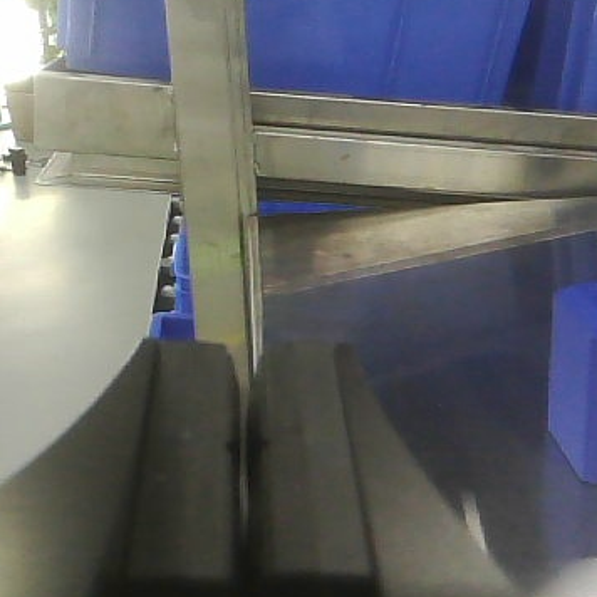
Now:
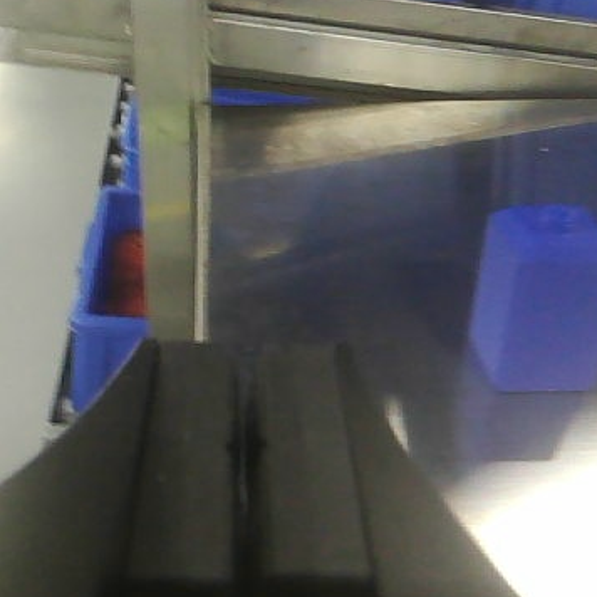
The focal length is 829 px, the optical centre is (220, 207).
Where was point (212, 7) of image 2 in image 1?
[255, 122]
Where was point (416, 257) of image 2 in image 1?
[481, 351]
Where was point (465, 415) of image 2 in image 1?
[550, 509]
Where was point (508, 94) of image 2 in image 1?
[560, 193]
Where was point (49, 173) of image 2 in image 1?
[101, 307]
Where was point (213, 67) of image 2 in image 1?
[260, 179]
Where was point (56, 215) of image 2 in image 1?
[108, 348]
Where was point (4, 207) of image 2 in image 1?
[56, 342]
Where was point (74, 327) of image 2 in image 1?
hidden
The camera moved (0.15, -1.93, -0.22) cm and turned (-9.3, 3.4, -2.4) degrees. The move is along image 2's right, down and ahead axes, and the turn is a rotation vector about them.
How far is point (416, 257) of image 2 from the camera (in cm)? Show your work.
In image 1: (481, 351)
Lens distortion: small
With the camera's turn undone = (481, 351) rotated by (9.3, -3.4, 2.4) degrees = (421, 223)
Parallax in y = 223 - 257 = -34 px
Pixels from centre = 223 - 207 = 16 px
Depth = (focal length × move down - pixels from centre × move ahead) / parallax = (829 × (-1.93) - 16 × (-0.22)) / (-34) = (-1599.97 - (-3.52)) / (-34) = -1596.45 / (-34) = 47.0 cm
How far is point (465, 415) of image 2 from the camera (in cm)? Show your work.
In image 1: (550, 509)
Lens distortion: small
With the camera's turn undone = (550, 509) rotated by (9.3, -3.4, 2.4) degrees = (472, 371)
Parallax in y = 371 - 415 = -44 px
Pixels from centre = 371 - 207 = 164 px
Depth = (focal length × move down - pixels from centre × move ahead) / parallax = (829 × (-1.93) - 164 × (-0.22)) / (-44) = (-1599.97 - (-36.08)) / (-44) = -1563.89 / (-44) = 35.5 cm
